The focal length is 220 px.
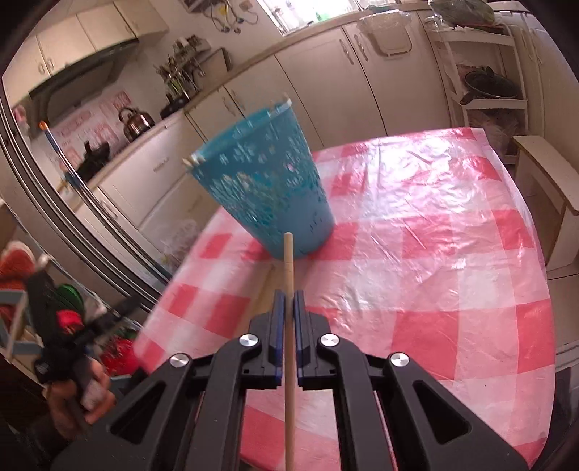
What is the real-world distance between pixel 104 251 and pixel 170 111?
4.383 feet

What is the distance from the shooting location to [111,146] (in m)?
1.20

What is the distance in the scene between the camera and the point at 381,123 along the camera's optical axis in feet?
3.14

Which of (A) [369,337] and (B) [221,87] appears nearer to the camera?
(A) [369,337]

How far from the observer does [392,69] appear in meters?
0.70

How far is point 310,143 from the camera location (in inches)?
47.51

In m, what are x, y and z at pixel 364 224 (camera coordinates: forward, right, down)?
(0.255, 0.090, -0.022)

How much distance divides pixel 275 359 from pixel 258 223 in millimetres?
167

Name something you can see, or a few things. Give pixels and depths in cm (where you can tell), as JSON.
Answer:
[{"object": "perforated blue basket", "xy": [264, 188], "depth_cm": 19.7}, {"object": "pale wooden chopstick", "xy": [288, 261]}]

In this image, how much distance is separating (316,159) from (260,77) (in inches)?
35.83

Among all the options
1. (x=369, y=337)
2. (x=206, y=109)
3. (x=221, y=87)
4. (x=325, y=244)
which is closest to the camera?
(x=369, y=337)

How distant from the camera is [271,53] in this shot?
0.82 metres

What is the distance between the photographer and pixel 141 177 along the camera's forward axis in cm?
100.0

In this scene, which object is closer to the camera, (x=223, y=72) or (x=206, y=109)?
(x=206, y=109)

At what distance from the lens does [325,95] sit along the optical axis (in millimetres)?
940

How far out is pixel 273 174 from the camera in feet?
0.63

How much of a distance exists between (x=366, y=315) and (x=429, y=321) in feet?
0.18

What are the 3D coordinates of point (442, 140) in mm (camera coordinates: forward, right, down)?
(276, 254, -170)
